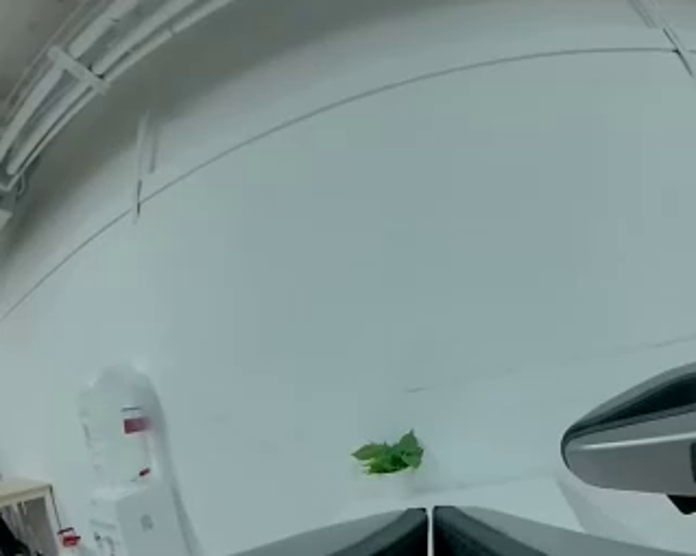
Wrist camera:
<question>how far away is pixel [489, 129] from the camera in this shot
Give it in centimeters. Round it. Just the number.</question>
<answer>97</answer>
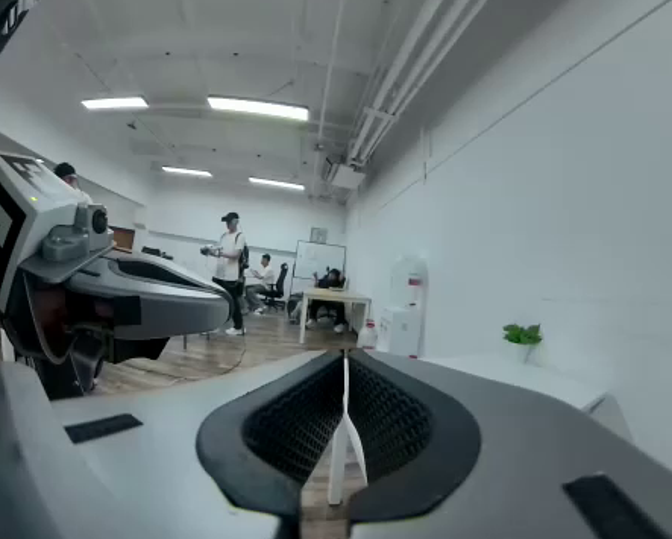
<question>how far away is pixel [484, 333] from the camera in this shot
Give it in centimeters. Round it. Just the number.</question>
<answer>116</answer>
